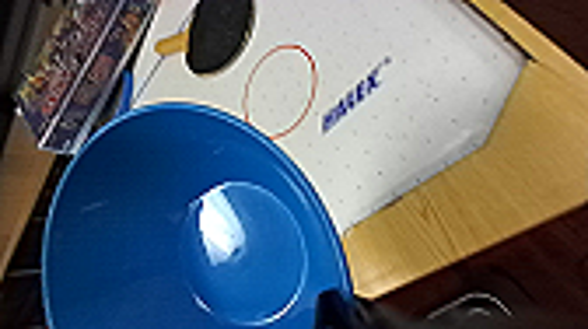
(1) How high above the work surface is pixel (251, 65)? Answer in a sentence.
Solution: Its height is 0.0 centimeters.
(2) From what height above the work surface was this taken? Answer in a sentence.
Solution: The camera is at 27.5 centimeters.
